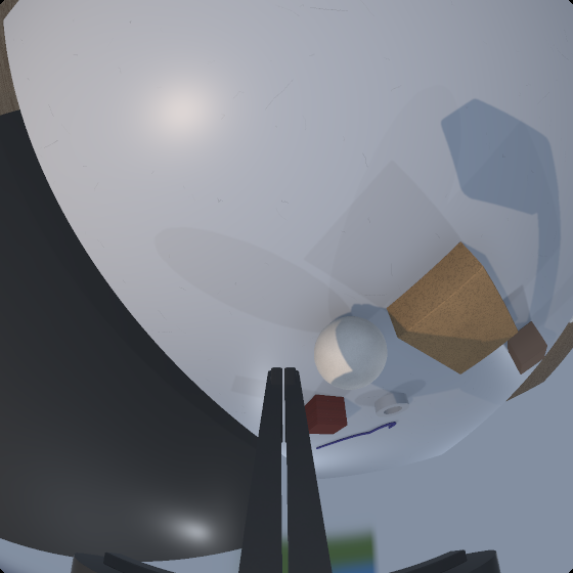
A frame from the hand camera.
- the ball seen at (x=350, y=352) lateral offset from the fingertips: 2.0 in to the right
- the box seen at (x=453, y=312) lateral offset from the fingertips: 5.6 in to the right
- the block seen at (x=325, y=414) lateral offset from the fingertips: 2.3 in to the right
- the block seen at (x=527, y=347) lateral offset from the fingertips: 13.9 in to the right
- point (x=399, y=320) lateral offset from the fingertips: 4.0 in to the right
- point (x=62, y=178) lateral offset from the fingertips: 7.2 in to the left
